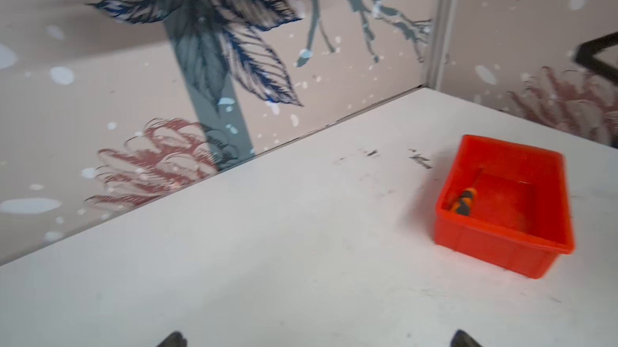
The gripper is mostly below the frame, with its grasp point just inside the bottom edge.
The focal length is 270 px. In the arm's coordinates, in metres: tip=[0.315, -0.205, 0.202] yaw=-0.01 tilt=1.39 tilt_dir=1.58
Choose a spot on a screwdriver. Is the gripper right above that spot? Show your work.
Screwdriver: pixel (464, 202)
Spot straight below the gripper: below the image
Error right in the image ≈ 0.198 m
Error up in the image ≈ 0.240 m
Image right, in the arm's axes = (cos(yaw), sin(yaw)) = (cos(-0.01), sin(-0.01)) = (1.000, -0.010)
Image up, in the arm's axes = (-sin(yaw), cos(yaw)) = (0.010, 1.000)
Move = error right × image right + error up × image up = 0.198 × (1.000, -0.010) + 0.240 × (0.010, 1.000) = (0.200, 0.238) m
Target = tip + move = (0.315, -0.205) + (0.200, 0.238) = (0.515, 0.033) m
Distance to move = √(0.200² + 0.238²) = 0.311 m
Lined up (within 0.02 m)? 0.311 ≥ 0.02, so no
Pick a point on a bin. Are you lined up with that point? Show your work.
Bin: pixel (492, 250)
Spot straight below the gripper: below the image
Error right in the image ≈ 0.198 m
Error up in the image ≈ 0.164 m
Image right, in the arm's axes = (cos(yaw), sin(yaw)) = (cos(-0.01), sin(-0.01)) = (1.000, -0.010)
Image up, in the arm's axes = (-sin(yaw), cos(yaw)) = (0.010, 1.000)
Move = error right × image right + error up × image up = 0.198 × (1.000, -0.010) + 0.164 × (0.010, 1.000) = (0.200, 0.162) m
Target = tip + move = (0.315, -0.205) + (0.200, 0.162) = (0.515, -0.043) m
Distance to move = √(0.200² + 0.162²) = 0.257 m
Lined up (within 0.02 m)? 0.257 ≥ 0.02, so no
